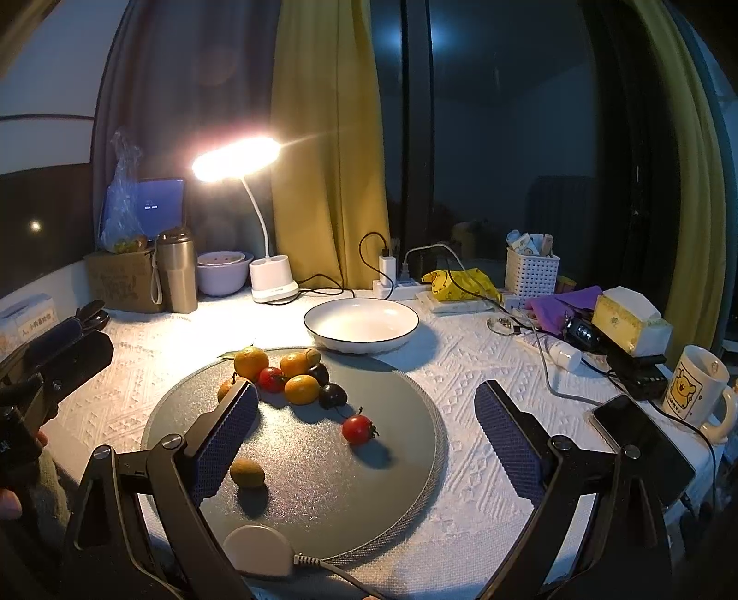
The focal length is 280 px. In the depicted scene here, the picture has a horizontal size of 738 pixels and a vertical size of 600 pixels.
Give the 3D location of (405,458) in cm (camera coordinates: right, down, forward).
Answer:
(3.5, 13.7, 22.0)

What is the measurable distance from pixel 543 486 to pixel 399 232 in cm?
65.9

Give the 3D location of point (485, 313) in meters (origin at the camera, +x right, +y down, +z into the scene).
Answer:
(0.232, 0.022, 0.517)

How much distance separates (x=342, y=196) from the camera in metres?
0.576

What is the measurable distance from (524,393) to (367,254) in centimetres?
43.8

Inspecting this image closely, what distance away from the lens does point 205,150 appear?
550 mm

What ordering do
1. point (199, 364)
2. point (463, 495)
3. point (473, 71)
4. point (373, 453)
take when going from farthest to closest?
point (473, 71) → point (199, 364) → point (373, 453) → point (463, 495)

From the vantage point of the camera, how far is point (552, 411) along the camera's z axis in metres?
0.255

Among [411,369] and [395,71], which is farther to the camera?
[395,71]

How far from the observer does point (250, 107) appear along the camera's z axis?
1.666 feet

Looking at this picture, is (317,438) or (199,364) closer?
(317,438)

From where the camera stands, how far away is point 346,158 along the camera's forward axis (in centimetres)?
53.6

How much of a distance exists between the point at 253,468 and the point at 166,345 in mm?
315

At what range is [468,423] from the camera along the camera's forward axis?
26.0 centimetres

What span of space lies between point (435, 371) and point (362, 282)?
0.349 metres

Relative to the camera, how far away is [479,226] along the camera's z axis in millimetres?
678

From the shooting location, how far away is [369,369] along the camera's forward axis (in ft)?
1.165
